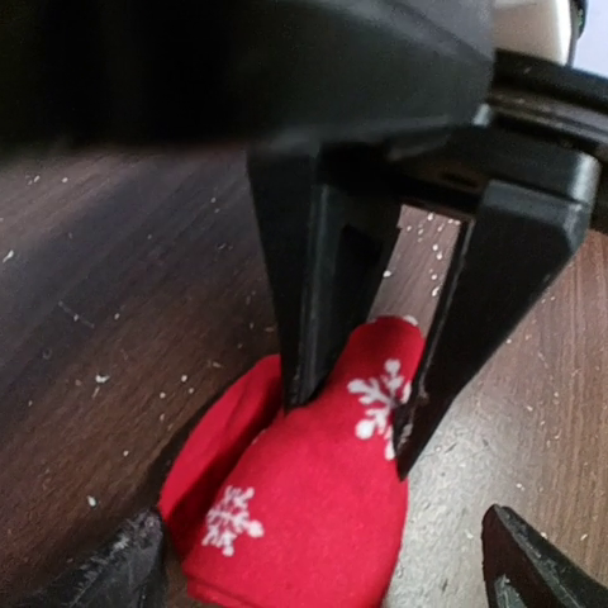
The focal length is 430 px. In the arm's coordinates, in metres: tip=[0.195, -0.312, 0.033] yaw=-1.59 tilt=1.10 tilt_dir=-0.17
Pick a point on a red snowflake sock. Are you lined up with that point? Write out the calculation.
Red snowflake sock: at (302, 526)
Going straight down, the gripper lands at: (324, 534)
Error right in the picture ≈ -0.009 m
Error up in the picture ≈ -0.001 m
Picture right, in the arm's axes = (cos(yaw), sin(yaw)) = (cos(-1.59), sin(-1.59)) = (-0.019, -1.000)
Picture up, in the arm's axes = (-sin(yaw), cos(yaw)) = (1.000, -0.019)
Move = error right × picture right + error up × picture up = -0.009 × (-0.019, -1.000) + (-0.001) × (1.000, -0.019) = (-0.001, 0.009) m
New position = tip + move = (0.195, -0.312) + (-0.001, 0.009) = (0.194, -0.303) m
Length of the move = √((-0.001)² + 0.009²) = 0.009 m
Lined up (within 0.02 m)? 0.009 < 0.02, so yes
